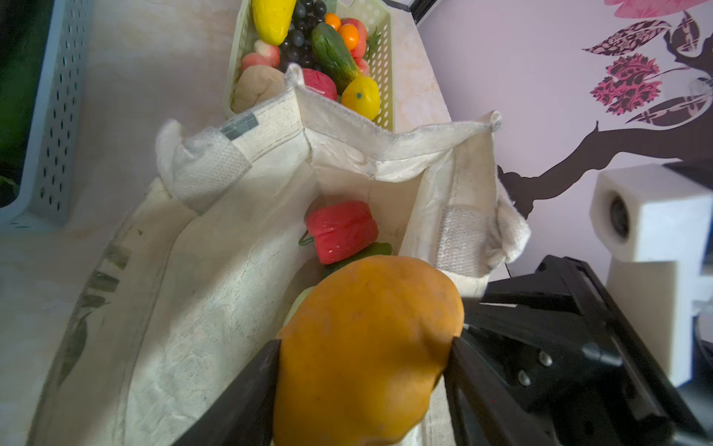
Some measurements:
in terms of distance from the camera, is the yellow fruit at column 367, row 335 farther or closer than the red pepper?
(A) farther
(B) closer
B
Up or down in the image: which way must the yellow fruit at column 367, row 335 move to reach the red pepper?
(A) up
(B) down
A
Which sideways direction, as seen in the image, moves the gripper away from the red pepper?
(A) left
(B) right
B
